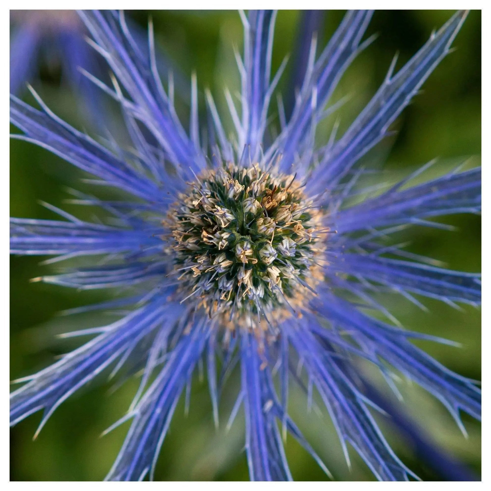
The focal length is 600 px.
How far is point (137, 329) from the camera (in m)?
0.076
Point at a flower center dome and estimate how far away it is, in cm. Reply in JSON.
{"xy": [246, 245], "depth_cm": 6.9}
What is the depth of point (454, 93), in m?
0.093
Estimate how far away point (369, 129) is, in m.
0.075
